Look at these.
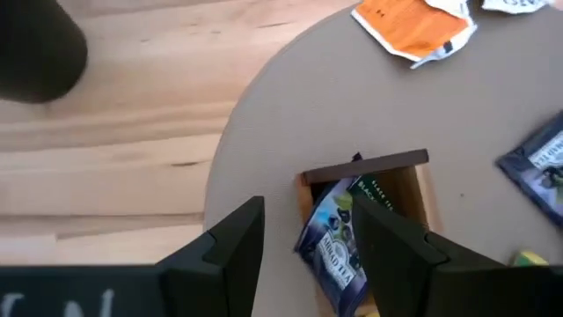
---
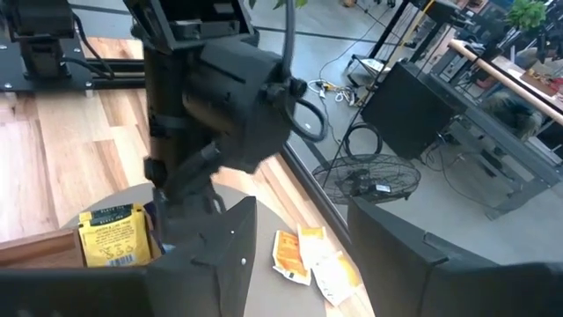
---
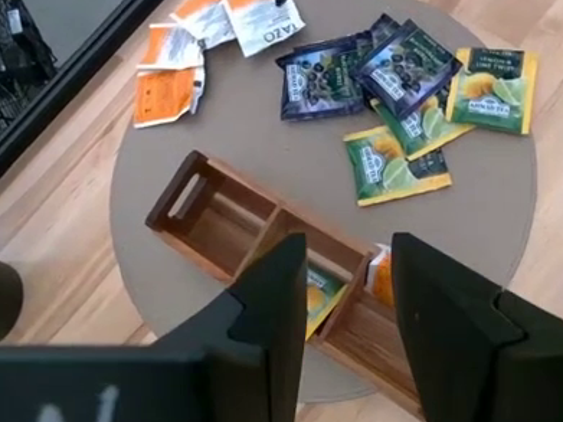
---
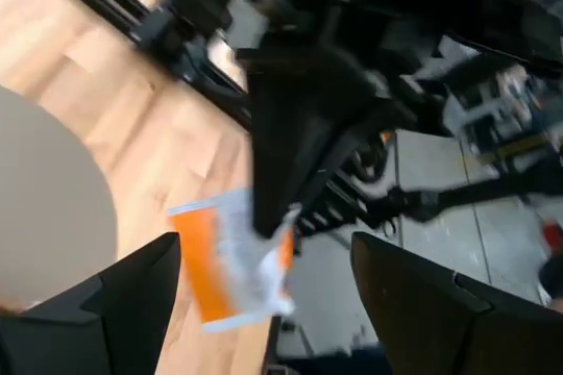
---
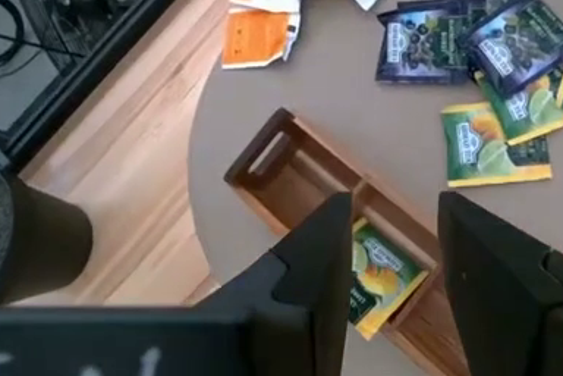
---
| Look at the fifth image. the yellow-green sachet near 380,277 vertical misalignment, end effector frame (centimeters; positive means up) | -14.8 |
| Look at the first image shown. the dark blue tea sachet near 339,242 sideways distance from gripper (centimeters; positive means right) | +1.9 |
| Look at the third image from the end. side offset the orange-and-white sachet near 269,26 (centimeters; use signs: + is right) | -4.9 |
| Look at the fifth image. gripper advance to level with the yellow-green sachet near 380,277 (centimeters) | 17.6 |
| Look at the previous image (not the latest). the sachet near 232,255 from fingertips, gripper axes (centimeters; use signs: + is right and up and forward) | (-1.2, -2.5, +3.9) |
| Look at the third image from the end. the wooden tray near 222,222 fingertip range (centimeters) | 30.5 |
